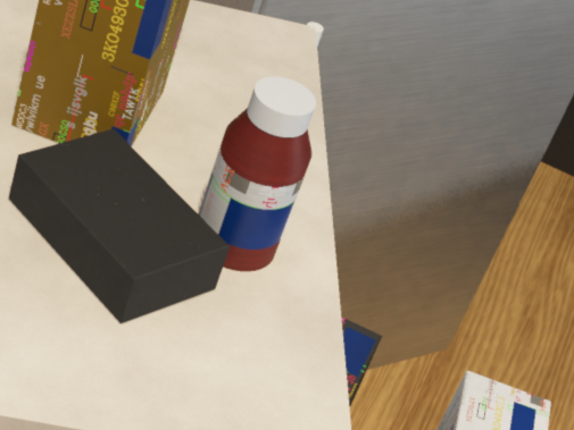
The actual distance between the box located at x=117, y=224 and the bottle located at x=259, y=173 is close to 7 centimetres.
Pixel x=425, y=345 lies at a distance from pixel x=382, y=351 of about 5 centimetres.
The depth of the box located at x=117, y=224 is 74 centimetres.
